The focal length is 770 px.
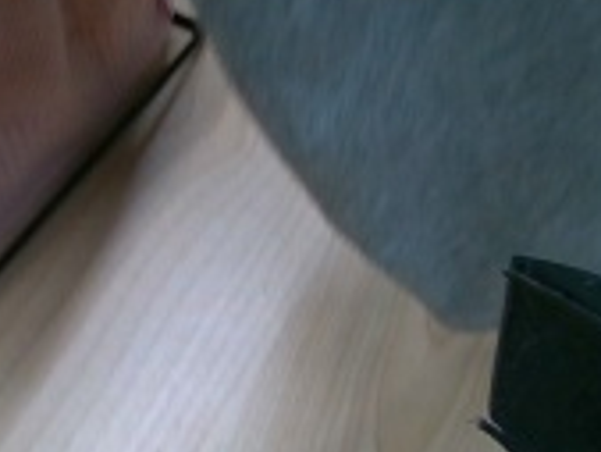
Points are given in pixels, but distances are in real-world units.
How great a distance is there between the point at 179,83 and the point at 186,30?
0.031 metres

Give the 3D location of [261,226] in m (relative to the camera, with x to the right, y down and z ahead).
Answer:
(-0.016, 0.000, 0.289)

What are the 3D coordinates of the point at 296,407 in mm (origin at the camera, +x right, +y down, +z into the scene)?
(-2, 58, 252)

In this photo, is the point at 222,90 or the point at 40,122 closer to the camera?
the point at 40,122

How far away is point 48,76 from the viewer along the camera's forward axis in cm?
23.6

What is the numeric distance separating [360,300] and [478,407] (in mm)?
50

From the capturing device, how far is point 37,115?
24.0 centimetres

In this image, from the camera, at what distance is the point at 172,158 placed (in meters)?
0.299

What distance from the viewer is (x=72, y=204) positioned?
0.280m

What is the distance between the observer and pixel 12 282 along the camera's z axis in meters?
0.258

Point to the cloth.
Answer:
[531, 48]

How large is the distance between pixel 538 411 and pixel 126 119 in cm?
24.2

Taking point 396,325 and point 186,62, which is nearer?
point 396,325

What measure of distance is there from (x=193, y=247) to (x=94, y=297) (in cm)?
4.1

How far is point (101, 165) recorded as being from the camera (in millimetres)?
292

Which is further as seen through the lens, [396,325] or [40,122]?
[396,325]

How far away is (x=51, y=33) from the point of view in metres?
0.230

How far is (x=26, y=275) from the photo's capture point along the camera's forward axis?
0.854 ft
